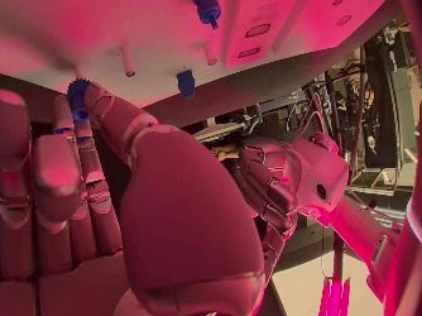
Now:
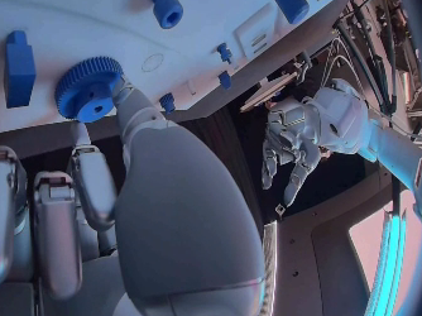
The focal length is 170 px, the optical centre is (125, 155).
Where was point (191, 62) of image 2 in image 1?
out of view
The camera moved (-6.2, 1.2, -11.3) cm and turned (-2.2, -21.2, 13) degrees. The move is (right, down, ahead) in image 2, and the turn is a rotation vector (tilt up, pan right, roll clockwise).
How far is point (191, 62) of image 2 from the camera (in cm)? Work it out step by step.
Match in image 1: out of view, so can't triangulate
Depth by eye ≈ 18.2 cm
